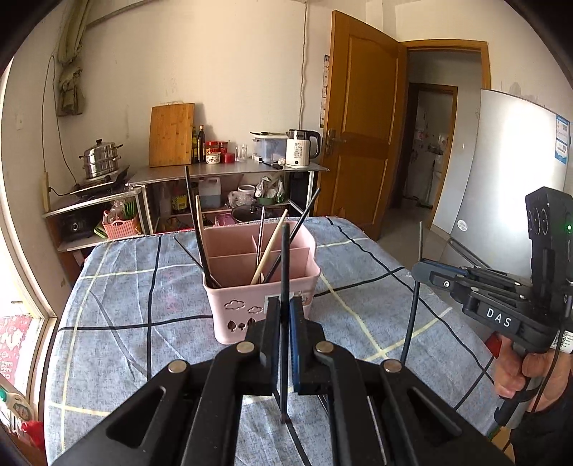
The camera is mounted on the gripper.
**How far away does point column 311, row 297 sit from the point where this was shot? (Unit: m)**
Maybe 0.29 metres.

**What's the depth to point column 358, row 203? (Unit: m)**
Roughly 1.72 metres from the viewpoint.

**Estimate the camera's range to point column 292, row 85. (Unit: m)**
1.35 metres from the camera.

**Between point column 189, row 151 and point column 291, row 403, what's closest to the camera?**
That would be point column 291, row 403.

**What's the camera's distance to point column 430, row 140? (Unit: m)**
Around 2.82 metres.

